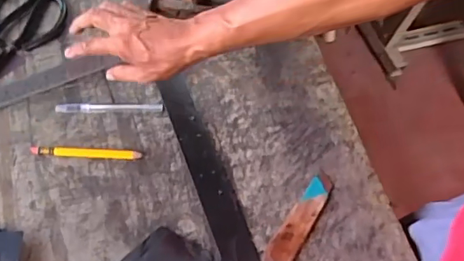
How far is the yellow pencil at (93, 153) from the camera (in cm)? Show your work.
Edge pixels: (30, 150), (142, 156)
True size across the line of sight ≈ 13.0 cm
Size in the image = √((142 - 30)² + (156 - 150)²) = 112 px
Focal length ≈ 500 px
Distance = focal length × true size / size in the image = 500 × 13.0 / 112 = 58.0 cm
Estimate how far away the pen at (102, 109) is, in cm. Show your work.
Edge pixels: (54, 108), (163, 108)
True size across the line of sight ≈ 13.3 cm
Size in the image = 163 - 54 = 109 px
Distance = focal length × true size / size in the image = 500 × 13.3 / 109 = 61.0 cm
